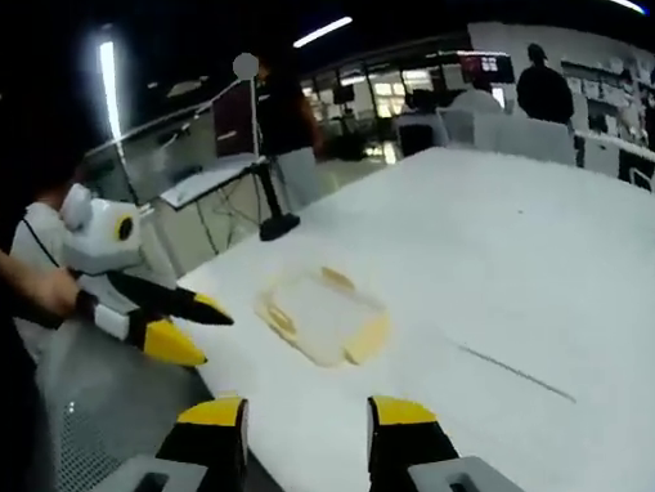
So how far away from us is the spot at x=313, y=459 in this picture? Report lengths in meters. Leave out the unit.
0.174
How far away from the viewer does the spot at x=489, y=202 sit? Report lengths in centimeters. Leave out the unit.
52.0
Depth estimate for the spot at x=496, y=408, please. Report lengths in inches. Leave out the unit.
6.8
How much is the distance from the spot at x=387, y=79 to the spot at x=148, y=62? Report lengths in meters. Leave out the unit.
3.959
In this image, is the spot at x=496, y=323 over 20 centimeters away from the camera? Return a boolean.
True
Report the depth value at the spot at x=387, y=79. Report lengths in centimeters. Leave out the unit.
420.1
